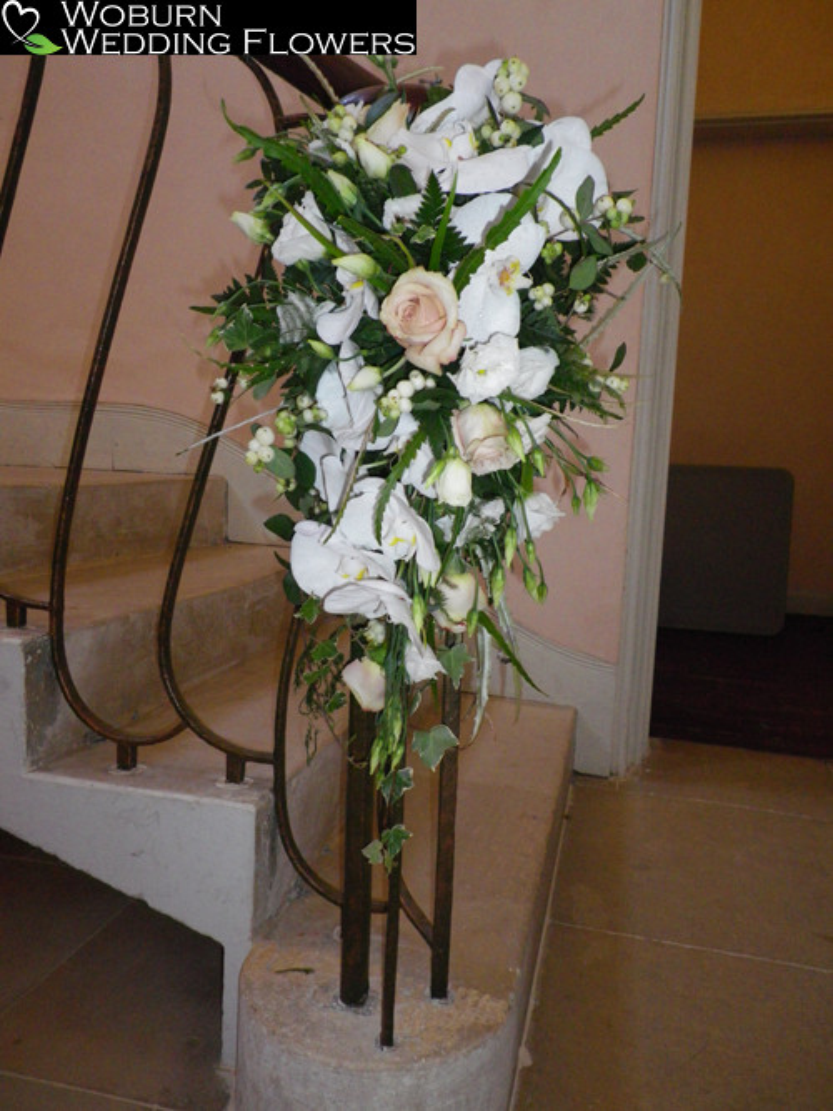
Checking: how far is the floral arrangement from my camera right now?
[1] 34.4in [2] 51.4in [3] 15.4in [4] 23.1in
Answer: [1] 34.4in
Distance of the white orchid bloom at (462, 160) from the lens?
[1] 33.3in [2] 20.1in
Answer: [1] 33.3in
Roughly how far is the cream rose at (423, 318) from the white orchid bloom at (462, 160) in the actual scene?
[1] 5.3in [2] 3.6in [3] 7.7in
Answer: [1] 5.3in
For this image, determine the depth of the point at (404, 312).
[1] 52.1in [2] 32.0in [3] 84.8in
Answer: [2] 32.0in
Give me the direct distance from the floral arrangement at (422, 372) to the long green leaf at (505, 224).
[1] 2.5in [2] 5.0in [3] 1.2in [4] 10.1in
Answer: [2] 5.0in
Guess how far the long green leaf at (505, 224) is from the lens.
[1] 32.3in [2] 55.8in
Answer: [1] 32.3in
